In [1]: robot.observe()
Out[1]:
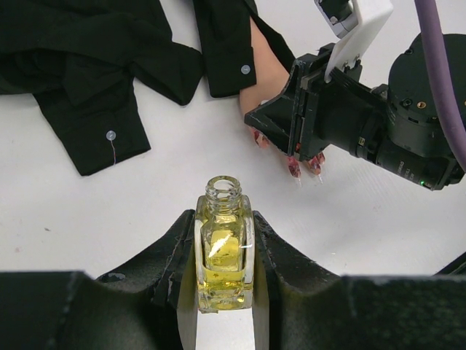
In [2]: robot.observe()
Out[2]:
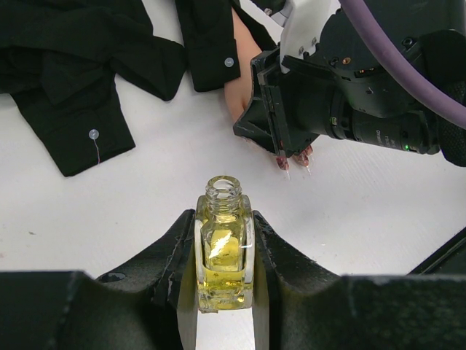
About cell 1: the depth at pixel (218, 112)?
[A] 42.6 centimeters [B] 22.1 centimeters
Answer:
[A]
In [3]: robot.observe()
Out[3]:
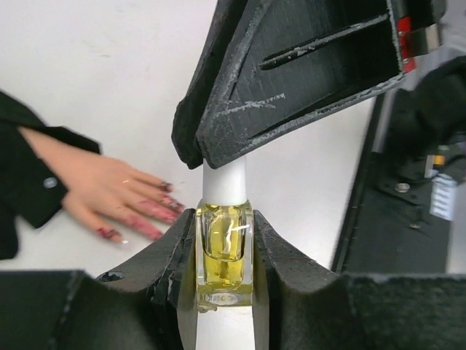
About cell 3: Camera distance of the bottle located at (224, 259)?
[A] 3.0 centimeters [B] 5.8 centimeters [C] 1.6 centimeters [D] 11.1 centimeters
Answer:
[D]
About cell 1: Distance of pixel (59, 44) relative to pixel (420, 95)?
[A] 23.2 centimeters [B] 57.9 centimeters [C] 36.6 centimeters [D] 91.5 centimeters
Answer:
[C]
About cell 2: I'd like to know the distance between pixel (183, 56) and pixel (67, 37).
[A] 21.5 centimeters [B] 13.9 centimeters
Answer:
[B]
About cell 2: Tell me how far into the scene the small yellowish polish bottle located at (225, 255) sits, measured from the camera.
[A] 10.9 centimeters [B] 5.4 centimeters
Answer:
[A]
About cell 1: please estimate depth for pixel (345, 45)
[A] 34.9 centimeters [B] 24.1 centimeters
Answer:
[B]
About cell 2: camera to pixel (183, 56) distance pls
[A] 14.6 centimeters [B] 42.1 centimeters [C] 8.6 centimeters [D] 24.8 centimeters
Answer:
[B]
